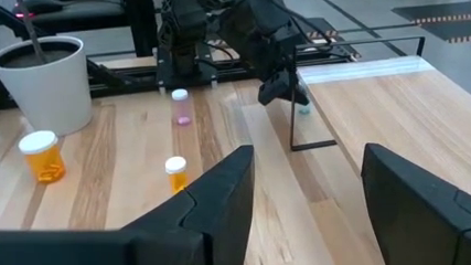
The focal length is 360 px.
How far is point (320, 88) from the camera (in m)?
0.463
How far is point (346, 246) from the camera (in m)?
0.429
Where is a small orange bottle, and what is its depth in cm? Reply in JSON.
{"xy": [40, 148], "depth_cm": 48.6}
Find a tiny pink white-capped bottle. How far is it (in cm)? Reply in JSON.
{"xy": [179, 95], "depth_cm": 61.9}
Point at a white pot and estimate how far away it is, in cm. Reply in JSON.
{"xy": [49, 87], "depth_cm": 55.6}
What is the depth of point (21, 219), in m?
0.460
